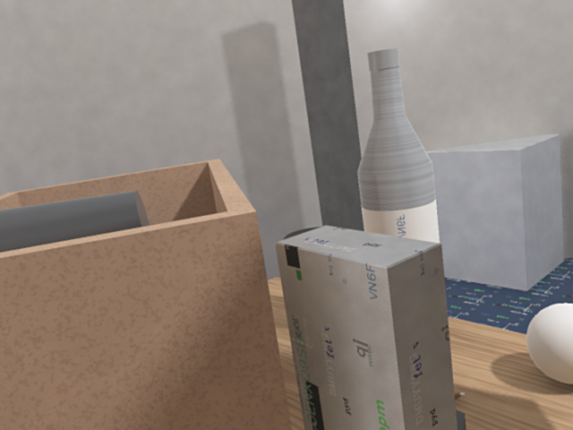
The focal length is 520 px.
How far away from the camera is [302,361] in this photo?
0.304 metres

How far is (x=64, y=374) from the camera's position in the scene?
0.233 meters

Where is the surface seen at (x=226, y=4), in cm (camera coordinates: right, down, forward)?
(-27.6, -98.1, 241.9)

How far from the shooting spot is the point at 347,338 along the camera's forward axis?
262 mm

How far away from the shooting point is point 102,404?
23.9cm

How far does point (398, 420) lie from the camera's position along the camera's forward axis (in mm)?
246

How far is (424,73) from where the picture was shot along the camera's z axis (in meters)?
2.429

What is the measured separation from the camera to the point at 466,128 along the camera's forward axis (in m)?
2.473

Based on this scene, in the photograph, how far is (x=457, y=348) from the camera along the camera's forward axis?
51.7 cm

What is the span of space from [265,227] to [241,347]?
2.402m

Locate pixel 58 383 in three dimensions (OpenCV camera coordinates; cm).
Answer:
(-10.1, 7.5, 23.4)

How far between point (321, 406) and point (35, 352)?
0.512ft

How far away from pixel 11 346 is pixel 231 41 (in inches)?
94.43

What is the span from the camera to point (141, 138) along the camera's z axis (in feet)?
8.482

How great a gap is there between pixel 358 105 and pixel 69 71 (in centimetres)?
140.8

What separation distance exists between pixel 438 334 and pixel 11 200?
39.2 centimetres

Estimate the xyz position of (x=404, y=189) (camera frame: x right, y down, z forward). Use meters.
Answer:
(0.113, -0.024, 0.489)

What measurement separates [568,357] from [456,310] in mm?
1892
